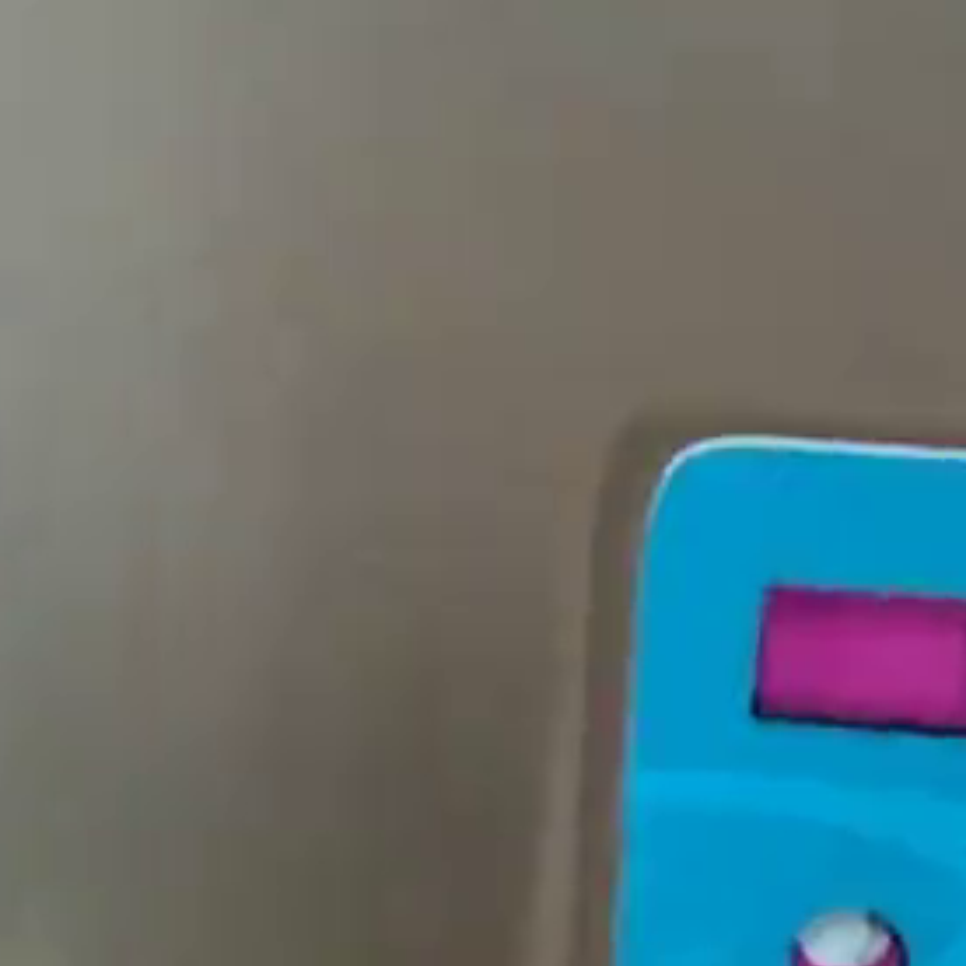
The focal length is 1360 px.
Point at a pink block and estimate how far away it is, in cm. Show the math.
Location: (855, 659)
Opposite edges: (881, 726), (891, 597)
Size in the image = √((891 - 881)² + (726 - 597)²) = 129 px
True size ≈ 1.3 cm
Distance from the camera = focal length × true size / size in the image = 1360 × 1.3 / 129 = 13.7 cm
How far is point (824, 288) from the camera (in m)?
0.12
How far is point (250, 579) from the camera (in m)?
0.14
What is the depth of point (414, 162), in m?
0.13
